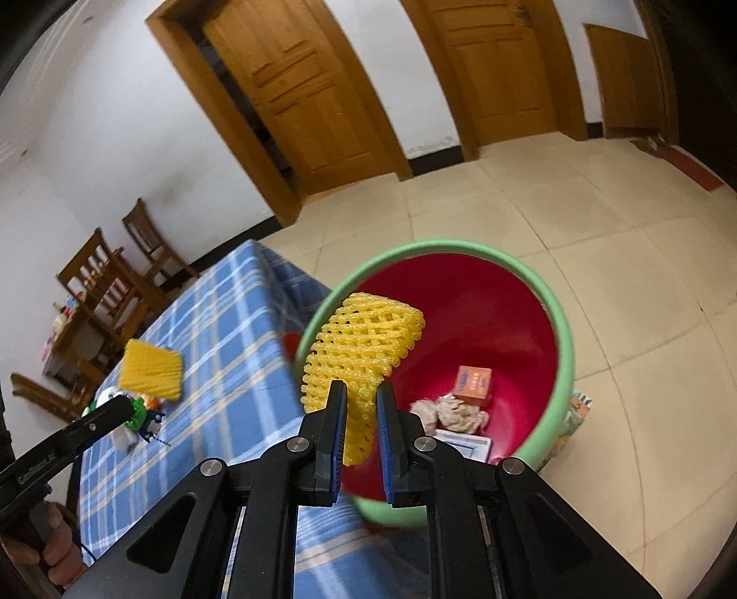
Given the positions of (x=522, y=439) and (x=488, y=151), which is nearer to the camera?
(x=522, y=439)

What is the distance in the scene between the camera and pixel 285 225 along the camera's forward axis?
6.462 ft

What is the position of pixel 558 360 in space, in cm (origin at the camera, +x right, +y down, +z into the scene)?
(12.2, 2.8, 14.5)

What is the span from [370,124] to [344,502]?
6.472 feet

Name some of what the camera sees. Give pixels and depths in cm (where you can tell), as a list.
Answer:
- yellow net sleeve (364, 351)
- flat white card (464, 444)
- orange box (474, 385): 36.4 cm

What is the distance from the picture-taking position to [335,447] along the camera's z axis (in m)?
0.078

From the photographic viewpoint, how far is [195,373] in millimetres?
279

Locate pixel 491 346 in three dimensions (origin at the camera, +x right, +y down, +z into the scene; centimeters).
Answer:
(16.8, 4.0, 34.2)

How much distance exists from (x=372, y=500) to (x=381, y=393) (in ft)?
0.280

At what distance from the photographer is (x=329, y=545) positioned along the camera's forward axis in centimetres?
11.6

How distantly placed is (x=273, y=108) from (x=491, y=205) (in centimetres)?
165.3

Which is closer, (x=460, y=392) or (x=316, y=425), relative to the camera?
(x=316, y=425)

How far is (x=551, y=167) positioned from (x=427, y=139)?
29.75 inches

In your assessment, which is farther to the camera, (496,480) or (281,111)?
(281,111)

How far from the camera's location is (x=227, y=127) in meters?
1.375

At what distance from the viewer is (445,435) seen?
0.367 meters

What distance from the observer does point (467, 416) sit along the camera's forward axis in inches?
14.47

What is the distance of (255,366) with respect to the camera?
0.238 metres
